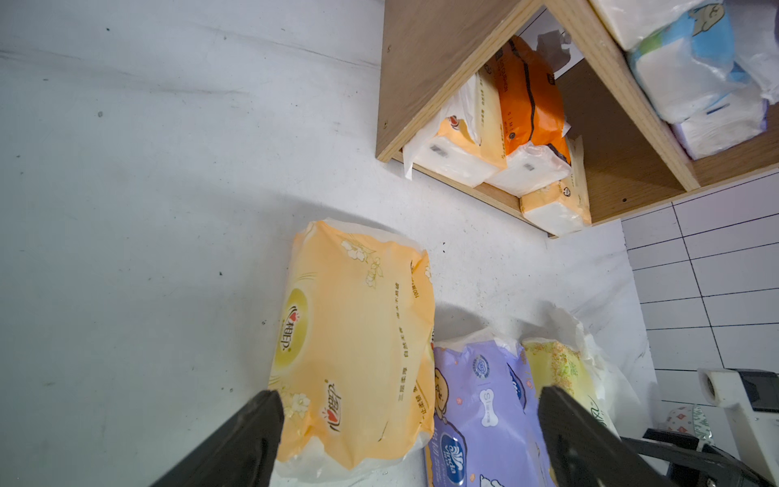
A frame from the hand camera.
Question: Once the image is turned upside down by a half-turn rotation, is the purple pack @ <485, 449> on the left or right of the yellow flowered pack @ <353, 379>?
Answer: Left.

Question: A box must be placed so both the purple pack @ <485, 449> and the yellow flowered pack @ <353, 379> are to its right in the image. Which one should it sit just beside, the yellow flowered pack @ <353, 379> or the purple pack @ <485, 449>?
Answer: The yellow flowered pack.

